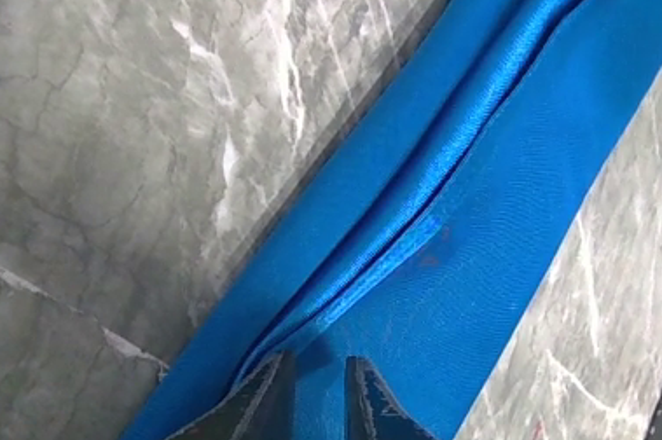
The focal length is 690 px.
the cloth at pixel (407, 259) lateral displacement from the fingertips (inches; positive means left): -0.9
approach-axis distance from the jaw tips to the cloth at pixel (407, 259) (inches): 1.4
